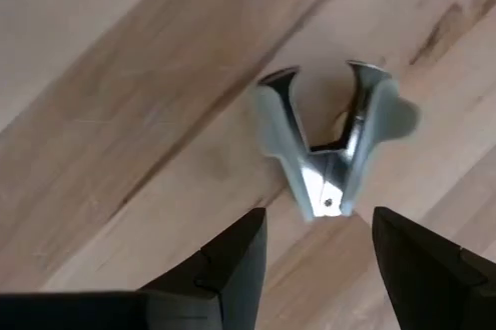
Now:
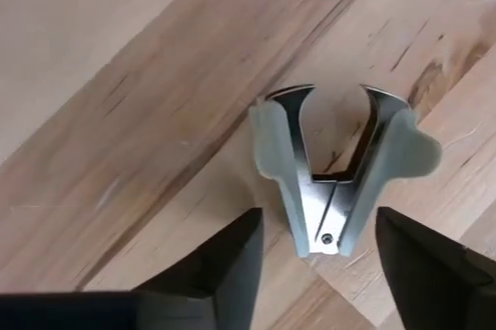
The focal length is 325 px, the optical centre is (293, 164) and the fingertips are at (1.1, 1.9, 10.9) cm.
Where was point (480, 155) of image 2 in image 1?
[491, 94]
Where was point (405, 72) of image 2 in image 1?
[428, 12]
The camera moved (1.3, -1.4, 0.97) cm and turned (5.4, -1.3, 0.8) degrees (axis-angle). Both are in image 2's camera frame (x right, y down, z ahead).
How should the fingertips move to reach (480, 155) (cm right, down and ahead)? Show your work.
In image 1: (491, 94)
Lens distortion: small
Corrected for the turn = (491, 94) rotated by (-5.4, 1.3, -0.8) degrees = (497, 122)
Disparity in y = 122 − 155 = -33 px
Pixels from centre = 122 − 164 = -42 px
Depth = (focal length × move down − pixels from centre × move ahead) ÷ disparity = (325 × (-1.4) − (-42) × 0.97) ÷ (-33) = (-455 − (-40.74)) ÷ (-33) = -414.26 ÷ (-33) = 12.6 cm
Right of the camera = (x − centre x) × depth ÷ focal length = (480 − 293) × 12.6 ÷ 325 = 7.2 cm
Down from the camera = (y − centre y) × depth ÷ focal length = (155 − 164) × 12.6 ÷ 325 = -0.3 cm
Offset = (right, down, depth) − fingertips = (7.2, -0.3, 12.6) − (1.1, 1.9, 10.9) = (6.1, -2.2, 1.7) cm
Would closing now pinch that exact spot? no
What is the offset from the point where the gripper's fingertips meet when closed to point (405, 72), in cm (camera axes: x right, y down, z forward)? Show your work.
In image 1: (428, 12)
Lens distortion: small
Corrected for the turn = (428, 12) rotated by (-5.4, 1.3, -0.8) degrees = (429, 45)
Disparity in y = 45 − 72 = -27 px
Pixels from centre = 45 − 164 = -119 px
Depth = (focal length × move down − pixels from centre × move ahead) ÷ disparity = (325 × (-1.4) − (-119) × 0.97) ÷ (-27) = (-455 − (-115.43)) ÷ (-27) = -339.57 ÷ (-27) = 12.6 cm
Right of the camera = (x − centre x) × depth ÷ focal length = (405 − 293) × 12.6 ÷ 325 = 4.3 cm
Down from the camera = (y − centre y) × depth ÷ focal length = (72 − 164) × 12.6 ÷ 325 = -3.6 cm
Offset = (right, down, depth) − fingertips = (4.3, -3.6, 12.6) − (1.1, 1.9, 10.9) = (3.2, -5.5, 1.7) cm
Would closing now pinch that exact spot? no
